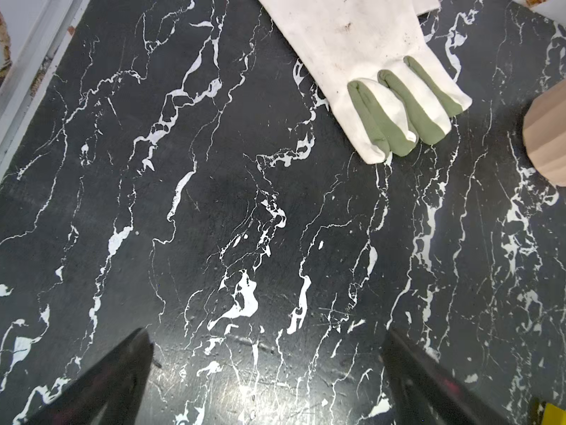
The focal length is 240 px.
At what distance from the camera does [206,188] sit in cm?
22.4

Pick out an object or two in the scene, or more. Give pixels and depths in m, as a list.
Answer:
- glove (378,73): 0.255 m

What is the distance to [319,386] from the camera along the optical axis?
0.741ft

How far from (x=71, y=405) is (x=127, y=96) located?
0.241 metres

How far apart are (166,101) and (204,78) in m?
0.044

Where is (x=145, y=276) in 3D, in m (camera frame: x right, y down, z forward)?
(-0.124, 0.054, 0.209)

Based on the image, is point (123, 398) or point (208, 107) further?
point (208, 107)

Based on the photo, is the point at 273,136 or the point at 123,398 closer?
the point at 123,398

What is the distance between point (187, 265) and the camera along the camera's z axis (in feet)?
0.707

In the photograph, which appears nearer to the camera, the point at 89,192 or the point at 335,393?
the point at 89,192

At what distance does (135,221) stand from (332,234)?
187 millimetres

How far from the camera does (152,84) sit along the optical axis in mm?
224

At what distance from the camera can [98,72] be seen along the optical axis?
0.711 feet

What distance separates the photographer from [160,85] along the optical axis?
226 millimetres

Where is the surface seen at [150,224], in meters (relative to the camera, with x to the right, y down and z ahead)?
(-0.123, 0.010, 0.213)

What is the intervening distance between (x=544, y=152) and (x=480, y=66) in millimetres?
112

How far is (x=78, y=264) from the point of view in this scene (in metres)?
0.201

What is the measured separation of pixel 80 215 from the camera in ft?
0.670
